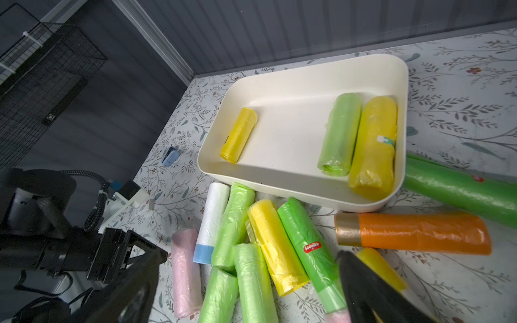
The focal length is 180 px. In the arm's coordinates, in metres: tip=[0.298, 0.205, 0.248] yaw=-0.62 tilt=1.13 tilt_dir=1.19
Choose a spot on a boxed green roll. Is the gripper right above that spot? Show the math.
Boxed green roll: pixel (306, 238)
Where the gripper would land: (316, 281)
Error right in the image ≈ -0.005 m
Error up in the image ≈ 0.050 m
Image right, in the arm's axes = (cos(yaw), sin(yaw)) = (cos(-0.62), sin(-0.62)) = (0.814, -0.581)
Image up, in the arm's axes = (-sin(yaw), cos(yaw)) = (0.581, 0.814)
Move = error right × image right + error up × image up = -0.005 × (0.814, -0.581) + 0.050 × (0.581, 0.814) = (0.025, 0.044) m
New position = tip + move = (0.298, 0.205) + (0.025, 0.044) = (0.323, 0.249) m
Length of the move = √(0.025² + 0.044²) = 0.051 m
Lined up (within 0.02 m)? 0.051 ≥ 0.02, so no
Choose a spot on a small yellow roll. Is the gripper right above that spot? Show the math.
Small yellow roll: pixel (370, 177)
Where the gripper would land: (316, 281)
Error right in the image ≈ 0.099 m
Error up in the image ≈ 0.115 m
Image right, in the arm's axes = (cos(yaw), sin(yaw)) = (cos(-0.62), sin(-0.62)) = (0.814, -0.581)
Image up, in the arm's axes = (-sin(yaw), cos(yaw)) = (0.581, 0.814)
Move = error right × image right + error up × image up = 0.099 × (0.814, -0.581) + 0.115 × (0.581, 0.814) = (0.147, 0.036) m
New position = tip + move = (0.298, 0.205) + (0.147, 0.036) = (0.445, 0.241) m
Length of the move = √(0.147² + 0.036²) = 0.151 m
Lined up (within 0.02 m)? 0.151 ≥ 0.02, so no
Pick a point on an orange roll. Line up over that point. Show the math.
Orange roll: pixel (455, 232)
Where the gripper would land: (316, 281)
Error right in the image ≈ 0.157 m
Error up in the image ≈ 0.041 m
Image right, in the arm's axes = (cos(yaw), sin(yaw)) = (cos(-0.62), sin(-0.62)) = (0.814, -0.581)
Image up, in the arm's axes = (-sin(yaw), cos(yaw)) = (0.581, 0.814)
Move = error right × image right + error up × image up = 0.157 × (0.814, -0.581) + 0.041 × (0.581, 0.814) = (0.152, -0.058) m
New position = tip + move = (0.298, 0.205) + (0.152, -0.058) = (0.450, 0.147) m
Length of the move = √(0.152² + (-0.058)²) = 0.163 m
Lined up already (within 0.02 m)? 0.163 ≥ 0.02, so no
